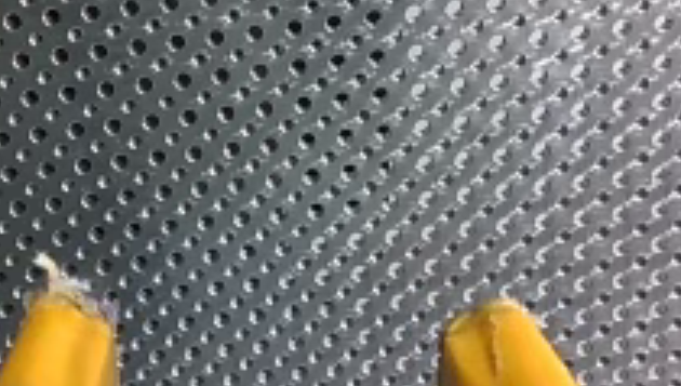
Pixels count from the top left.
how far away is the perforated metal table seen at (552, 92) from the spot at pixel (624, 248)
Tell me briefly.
Roughly 9.9 centimetres.

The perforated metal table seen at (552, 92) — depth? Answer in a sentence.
It's 50.5 centimetres away.

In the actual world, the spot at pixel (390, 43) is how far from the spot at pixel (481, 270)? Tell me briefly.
About 13.8 centimetres.

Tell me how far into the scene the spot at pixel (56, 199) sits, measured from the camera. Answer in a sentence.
The depth is 51.7 centimetres.

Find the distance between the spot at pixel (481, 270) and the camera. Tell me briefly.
Around 54.2 centimetres.

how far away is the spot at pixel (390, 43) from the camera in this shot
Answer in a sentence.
The depth is 49.2 centimetres.

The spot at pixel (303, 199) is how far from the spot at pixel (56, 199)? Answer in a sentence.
It's about 13.3 centimetres.

